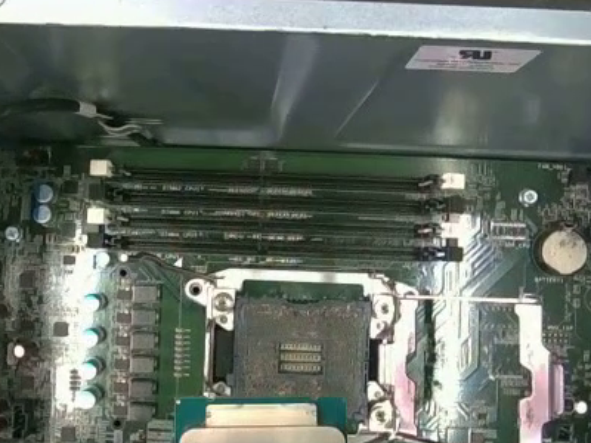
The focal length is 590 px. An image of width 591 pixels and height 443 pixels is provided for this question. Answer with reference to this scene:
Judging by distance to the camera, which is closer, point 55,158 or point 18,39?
point 18,39

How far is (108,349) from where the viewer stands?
0.812ft

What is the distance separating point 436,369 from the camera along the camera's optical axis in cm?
26.4

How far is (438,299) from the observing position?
0.873ft

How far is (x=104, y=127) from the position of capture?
233mm

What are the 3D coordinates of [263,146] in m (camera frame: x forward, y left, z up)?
(0.262, 0.015, 0.033)

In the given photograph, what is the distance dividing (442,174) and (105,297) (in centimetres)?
15.4

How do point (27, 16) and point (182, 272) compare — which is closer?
point (27, 16)

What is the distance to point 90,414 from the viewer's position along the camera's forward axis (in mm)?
245

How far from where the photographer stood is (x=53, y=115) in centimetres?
21.2

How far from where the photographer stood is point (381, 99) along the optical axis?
0.640ft

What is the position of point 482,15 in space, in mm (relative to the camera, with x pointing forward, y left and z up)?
(119, -36, 40)

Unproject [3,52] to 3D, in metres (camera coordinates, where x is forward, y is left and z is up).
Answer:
(0.148, 0.077, 0.045)

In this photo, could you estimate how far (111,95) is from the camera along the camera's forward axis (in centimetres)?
19.4

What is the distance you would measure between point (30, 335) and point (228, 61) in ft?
0.53

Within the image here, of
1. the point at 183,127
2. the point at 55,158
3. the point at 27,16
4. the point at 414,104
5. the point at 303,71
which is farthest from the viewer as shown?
the point at 55,158

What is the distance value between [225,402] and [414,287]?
0.451 ft

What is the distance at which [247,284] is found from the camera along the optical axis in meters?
0.26

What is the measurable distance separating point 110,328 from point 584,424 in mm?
215

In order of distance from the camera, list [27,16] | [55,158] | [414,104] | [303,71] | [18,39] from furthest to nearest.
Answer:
[55,158], [414,104], [303,71], [18,39], [27,16]

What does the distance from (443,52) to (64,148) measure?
17.3 centimetres

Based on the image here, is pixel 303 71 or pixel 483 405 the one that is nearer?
pixel 303 71

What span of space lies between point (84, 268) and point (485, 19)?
0.19 meters
